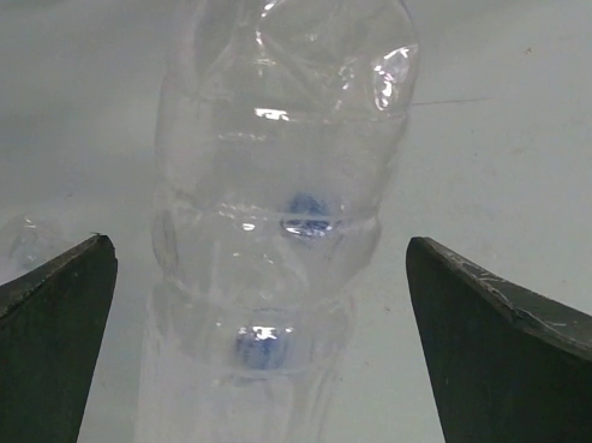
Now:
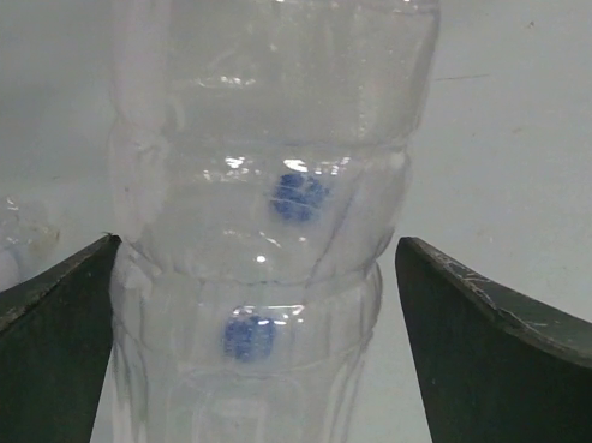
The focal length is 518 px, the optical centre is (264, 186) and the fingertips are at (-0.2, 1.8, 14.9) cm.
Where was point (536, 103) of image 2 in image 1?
[533, 125]
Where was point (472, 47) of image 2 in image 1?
[473, 72]
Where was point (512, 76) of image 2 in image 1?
[510, 99]
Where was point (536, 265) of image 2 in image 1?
[537, 278]
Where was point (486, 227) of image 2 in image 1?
[489, 242]
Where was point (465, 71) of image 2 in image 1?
[466, 94]
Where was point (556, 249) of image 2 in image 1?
[555, 262]
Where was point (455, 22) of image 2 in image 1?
[457, 48]
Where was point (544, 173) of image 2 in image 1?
[542, 191]
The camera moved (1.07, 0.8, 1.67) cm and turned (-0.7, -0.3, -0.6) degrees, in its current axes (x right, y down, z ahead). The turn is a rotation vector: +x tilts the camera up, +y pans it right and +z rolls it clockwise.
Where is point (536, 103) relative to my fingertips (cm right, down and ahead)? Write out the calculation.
In image 1: (533, 125)
Lens distortion: small
Without the rotation = (533, 125) rotated by (0.7, 0.3, 0.6) degrees = (538, 121)
Disparity in y = 121 - 103 = 18 px
Pixels from centre = 121 - 186 = -65 px
Depth = (focal length · move down - pixels from centre · move ahead) / disparity = (518 · 0.8 - (-65) · 1.67) / 18 = (414.4 - (-108.55)) / 18 = 522.95 / 18 = 29.1 cm
Right of the camera = (x - centre x) · depth / focal length = (536 - 264) · 29.1 / 518 = 15.3 cm
Down from the camera = (y - centre y) · depth / focal length = (103 - 186) · 29.1 / 518 = -4.7 cm
From the fingertips = (right, down, depth) - fingertips = (15.3, -4.7, 29.1) - (-0.2, 1.8, 14.9) = (15.5, -6.5, 14.2) cm
Would the fingertips close on that exact spot? no
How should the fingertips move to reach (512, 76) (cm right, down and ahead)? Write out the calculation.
In image 1: (510, 99)
Lens distortion: small
Without the rotation = (510, 99) rotated by (0.7, 0.3, 0.6) degrees = (515, 95)
Disparity in y = 95 - 76 = 19 px
Pixels from centre = 95 - 186 = -91 px
Depth = (focal length · move down - pixels from centre · move ahead) / disparity = (518 · 0.8 - (-91) · 1.67) / 19 = (414.4 - (-151.97)) / 19 = 566.37 / 19 = 29.8 cm
Right of the camera ≈ 14.4 cm
Down from the camera ≈ -6.4 cm
From the fingertips = (right, down, depth) - fingertips = (14.4, -6.4, 29.8) - (-0.2, 1.8, 14.9) = (14.6, -8.2, 14.9) cm
Would the fingertips close on that exact spot? no
